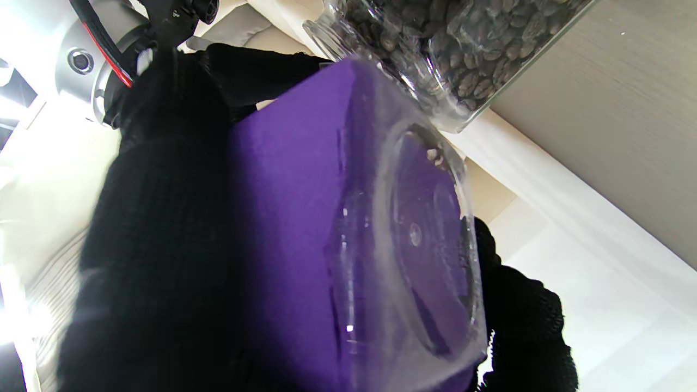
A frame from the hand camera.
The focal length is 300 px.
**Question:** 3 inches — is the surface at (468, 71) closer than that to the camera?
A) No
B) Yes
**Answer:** A

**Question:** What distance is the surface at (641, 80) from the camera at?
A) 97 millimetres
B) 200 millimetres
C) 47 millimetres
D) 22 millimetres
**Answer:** B

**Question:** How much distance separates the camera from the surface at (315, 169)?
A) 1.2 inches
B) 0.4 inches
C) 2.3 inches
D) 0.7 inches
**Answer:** C

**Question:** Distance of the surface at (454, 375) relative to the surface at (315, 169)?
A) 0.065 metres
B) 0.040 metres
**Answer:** A

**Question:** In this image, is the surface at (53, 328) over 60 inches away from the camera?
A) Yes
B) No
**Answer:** B

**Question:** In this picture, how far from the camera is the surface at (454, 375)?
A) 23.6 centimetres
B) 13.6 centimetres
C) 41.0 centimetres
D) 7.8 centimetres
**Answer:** D

